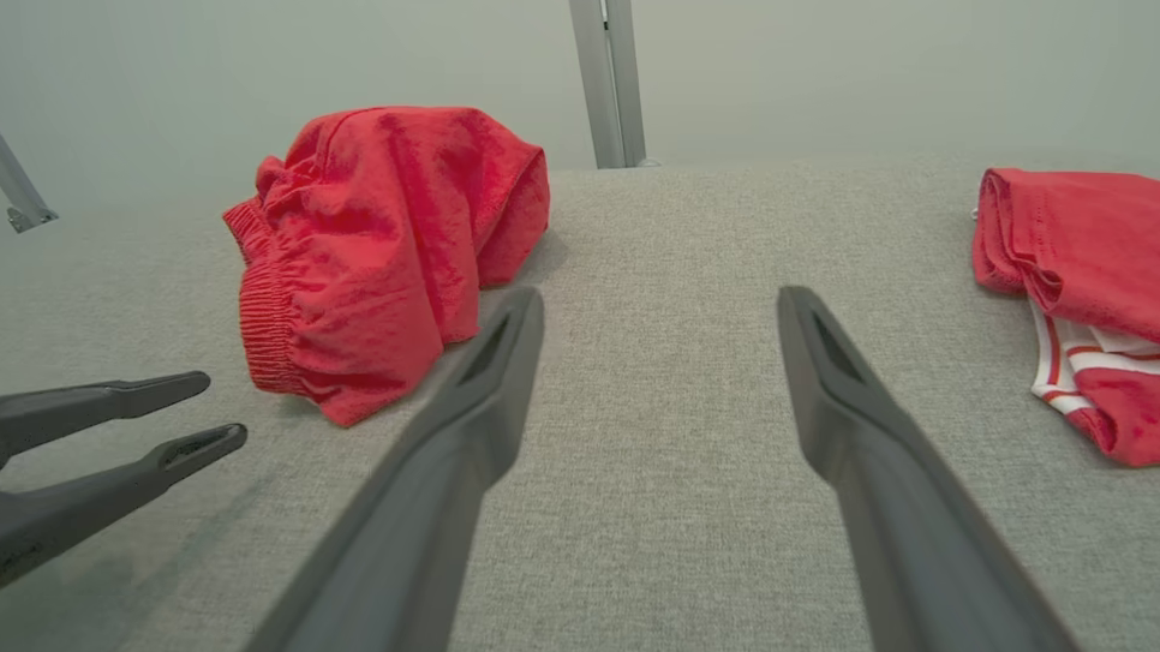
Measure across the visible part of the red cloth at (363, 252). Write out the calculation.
Real size: about 15.6 cm
Edge pixels: (272, 390), (460, 108)
Size in pixels = sqrt((460 - 272)^2 + (390 - 108)^2) = 339 px
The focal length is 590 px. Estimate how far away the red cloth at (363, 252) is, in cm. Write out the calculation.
Depth = focal length * real size / size in pixels = 590 * 15.6 / 339 = 27.2 cm
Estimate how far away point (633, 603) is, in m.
0.19
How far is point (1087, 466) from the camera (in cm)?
21.2
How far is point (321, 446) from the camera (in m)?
0.26
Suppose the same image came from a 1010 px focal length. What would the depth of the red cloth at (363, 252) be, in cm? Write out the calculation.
Depth = focal length * real size / size in pixels = 1010 * 15.6 / 339 = 46.5 cm
